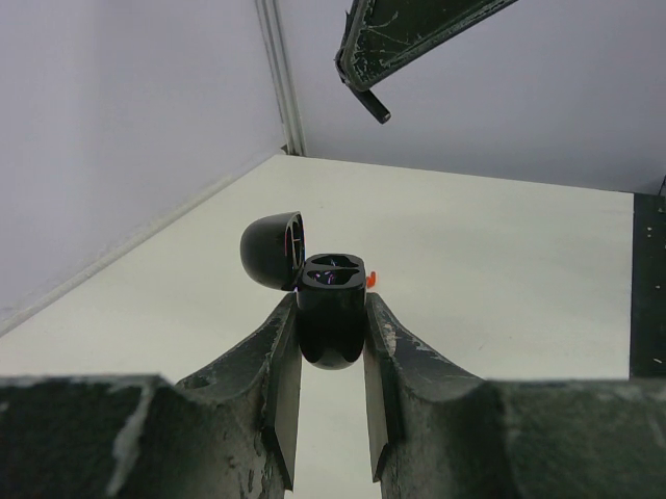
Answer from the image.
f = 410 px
Which is the far one, the spot at pixel (x=411, y=146) or the spot at pixel (x=532, y=137)?

spot at pixel (x=411, y=146)

Can you tell how far the spot at pixel (x=231, y=186) is from the camera in cm?

83.0

Tell me how far into the scene the spot at pixel (x=390, y=127) sits, measured from the camera. Use cm.

84.2

Need depth of the spot at pixel (x=61, y=51) from the camera. Use cm.

53.8

Looking at this photo, would you say the spot at pixel (x=529, y=99) is nearer to the camera than the spot at pixel (x=106, y=344)? Yes or no?

no

So how far is the spot at pixel (x=411, y=146) from the spot at pixel (x=231, y=186) in cm?

38.0

